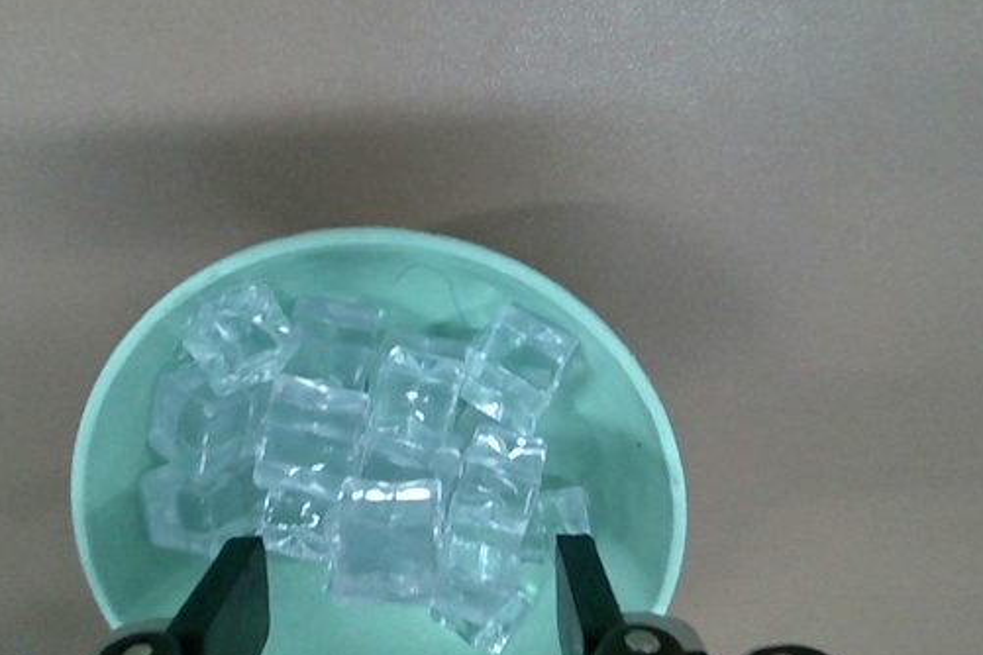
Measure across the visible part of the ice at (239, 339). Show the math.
Real size: about 2.3 cm
Endpoints: (197, 361), (283, 318)
Size in the image = sqrt((283 - 197)^2 + (361 - 318)^2) = 96 px
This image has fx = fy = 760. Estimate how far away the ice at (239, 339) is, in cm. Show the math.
Depth = focal length * real size / size in the image = 760 * 2.3 / 96 = 18.2 cm
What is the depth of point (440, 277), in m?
0.196
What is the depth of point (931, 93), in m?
0.192
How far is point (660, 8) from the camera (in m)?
0.188
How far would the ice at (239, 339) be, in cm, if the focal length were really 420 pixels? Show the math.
Depth = focal length * real size / size in the image = 420 * 2.3 / 96 = 10.1 cm
